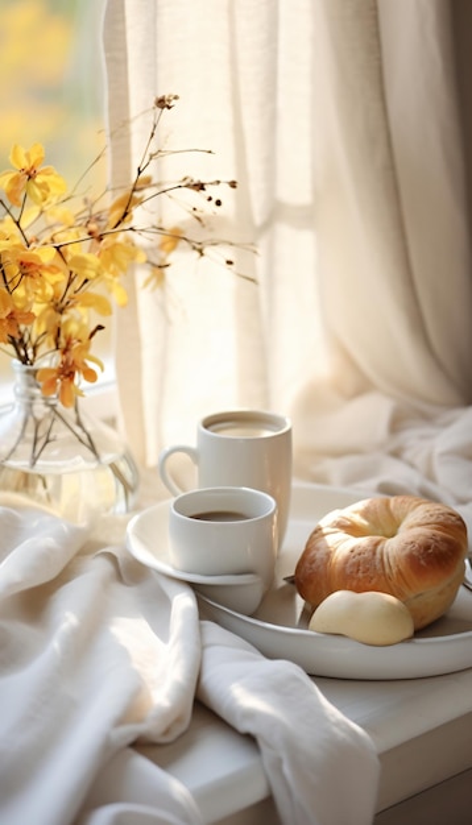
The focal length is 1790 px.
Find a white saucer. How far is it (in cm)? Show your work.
Location: (158, 548)
Edges: (128, 525), (255, 584)
Size in pixels = sqrt((255 - 128)^2 + (584 - 525)^2) = 140 px
True size: about 11.8 cm
Depth = focal length * true size / size in pixels = 1790 * 11.8 / 140 = 150.9 cm
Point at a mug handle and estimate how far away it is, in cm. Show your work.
Location: (164, 464)
Edges: (166, 486), (182, 444)
Size in pixels = sqrt((182 - 166)^2 + (486 - 444)^2) = 45 px
True size: about 3.9 cm
Depth = focal length * true size / size in pixels = 1790 * 3.9 / 45 = 155.1 cm
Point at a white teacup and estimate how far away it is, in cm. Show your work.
Location: (240, 455)
Edges: (162, 450), (290, 463)
Size in pixels = sqrt((290 - 162)^2 + (463 - 450)^2) = 129 px
True size: about 10.9 cm
Depth = focal length * true size / size in pixels = 1790 * 10.9 / 129 = 151.2 cm
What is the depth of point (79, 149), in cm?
195.0
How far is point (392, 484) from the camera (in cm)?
173.9
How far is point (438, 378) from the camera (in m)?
1.92
